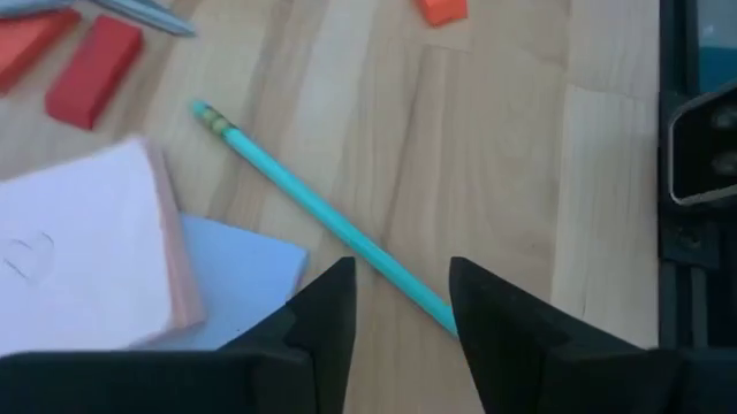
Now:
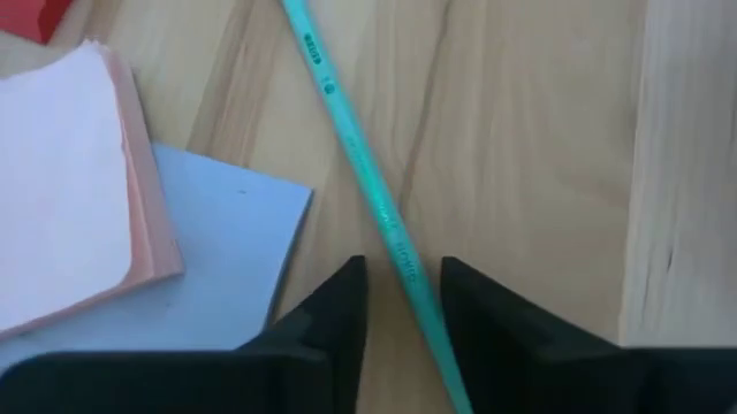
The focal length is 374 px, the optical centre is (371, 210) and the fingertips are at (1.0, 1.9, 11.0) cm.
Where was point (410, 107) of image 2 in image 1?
[384, 187]
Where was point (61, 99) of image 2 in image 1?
[111, 181]
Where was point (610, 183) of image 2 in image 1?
[539, 243]
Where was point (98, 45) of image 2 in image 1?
[139, 138]
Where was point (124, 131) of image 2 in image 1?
[159, 203]
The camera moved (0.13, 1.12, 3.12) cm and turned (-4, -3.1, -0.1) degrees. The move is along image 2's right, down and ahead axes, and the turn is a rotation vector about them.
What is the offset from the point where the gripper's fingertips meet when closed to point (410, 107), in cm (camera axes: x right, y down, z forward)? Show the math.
Match in image 1: (384, 187)
Lens distortion: small
With the camera's turn undone = (384, 187) rotated by (4, 3.1, 0.1) degrees = (405, 161)
Parallax in y = 161 - 107 = 54 px
Pixels from centre = 161 - 210 = -49 px
Depth = (focal length * move down - pixels from centre * move ahead) / parallax = (374 * 1.12 - (-49) * 3.12) / 54 = (418.88 - (-152.88)) / 54 = 571.76 / 54 = 10.6 cm
Right of the camera = (x - centre x) * depth / focal length = (410 - 371) * 10.6 / 374 = 1.1 cm
Down from the camera = (y - centre y) * depth / focal length = (107 - 210) * 10.6 / 374 = -2.9 cm
From the fingertips = (right, down, depth) - fingertips = (1.1, -2.9, 10.6) - (1.0, 1.9, 11.0) = (0.1, -4.8, -0.4) cm
Would the fingertips close on that exact spot? no
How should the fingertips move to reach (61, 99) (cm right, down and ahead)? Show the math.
Match in image 1: (111, 181)
Lens distortion: small
With the camera's turn undone = (111, 181) rotated by (4, 3.1, 0.1) degrees = (138, 156)
Parallax in x = 138 - 61 = 77 px
Pixels from centre = 138 - 371 = -233 px
Depth = (focal length * move right - pixels from centre * move ahead) / parallax = (374 * 0.13 - (-233) * 3.12) / 77 = (48.62 - (-726.96)) / 77 = 775.58 / 77 = 10.1 cm
Right of the camera = (x - centre x) * depth / focal length = (61 - 371) * 10.1 / 374 = -8.4 cm
Down from the camera = (y - centre y) * depth / focal length = (99 - 210) * 10.1 / 374 = -3.0 cm
From the fingertips = (right, down, depth) - fingertips = (-8.4, -3.0, 10.1) - (1.0, 1.9, 11.0) = (-9.4, -4.9, -0.9) cm
Would the fingertips close on that exact spot? no
